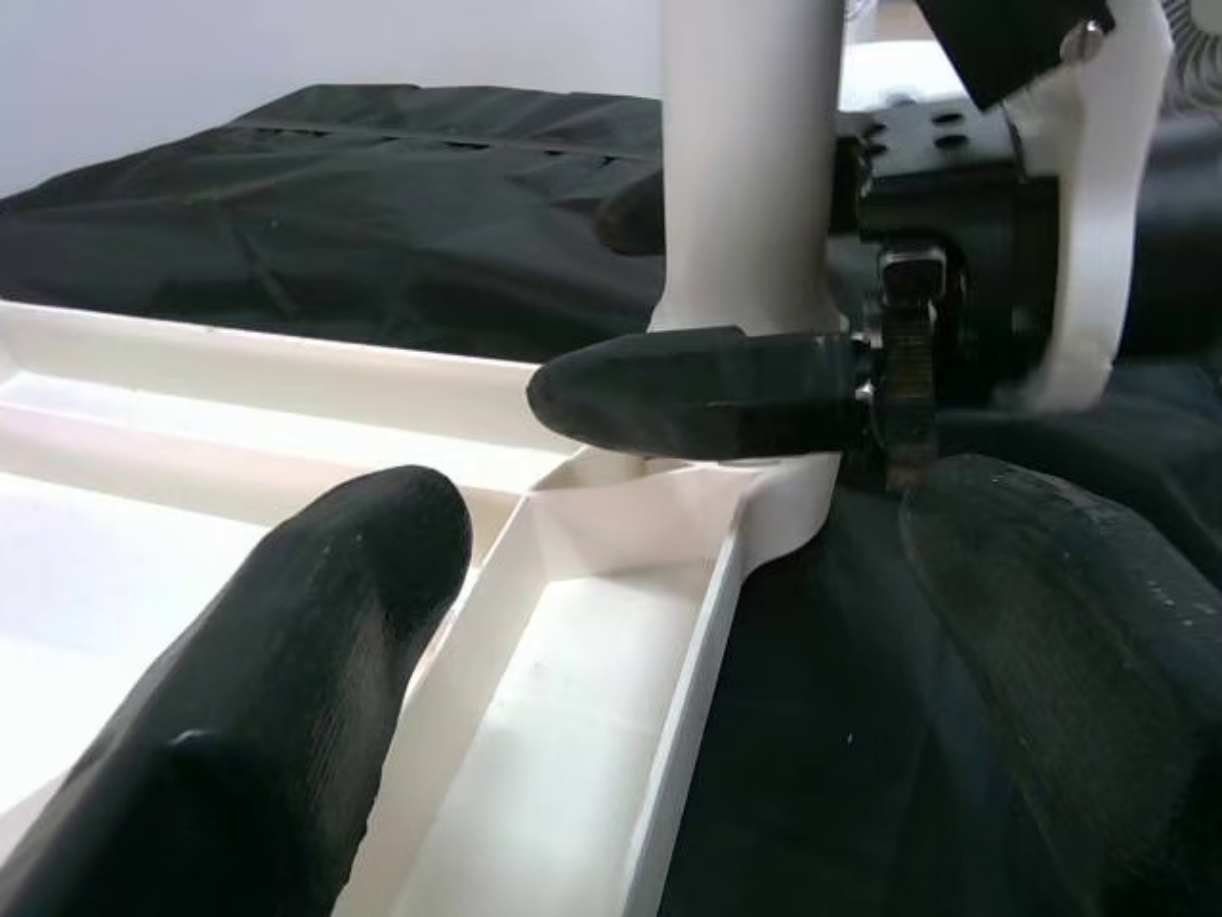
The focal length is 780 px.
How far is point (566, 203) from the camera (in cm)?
37.3
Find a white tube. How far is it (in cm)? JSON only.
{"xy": [753, 65], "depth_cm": 15.9}
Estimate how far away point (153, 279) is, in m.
0.321
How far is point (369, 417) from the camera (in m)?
0.248
